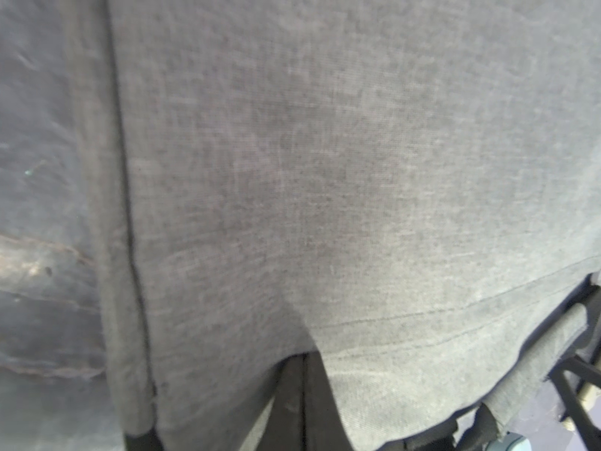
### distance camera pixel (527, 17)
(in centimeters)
Approximately 7.9 centimeters.

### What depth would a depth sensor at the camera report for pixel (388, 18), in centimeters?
Somewhere near 6.4 centimeters.

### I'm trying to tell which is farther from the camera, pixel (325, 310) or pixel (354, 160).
I'd go with pixel (325, 310).

